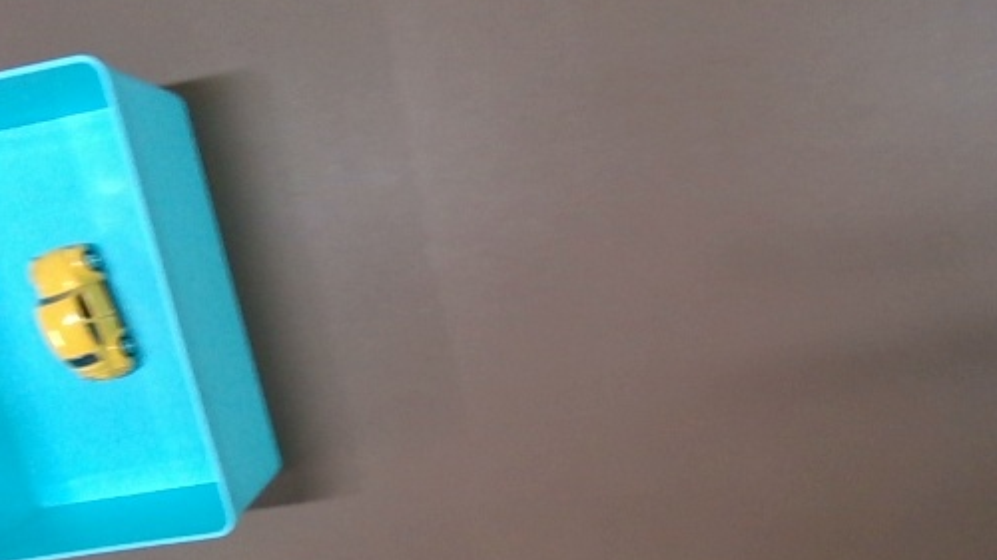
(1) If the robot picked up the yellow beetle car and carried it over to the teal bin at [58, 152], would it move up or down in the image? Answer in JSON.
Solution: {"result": "up"}
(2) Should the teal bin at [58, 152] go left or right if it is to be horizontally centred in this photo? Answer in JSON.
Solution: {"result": "right"}
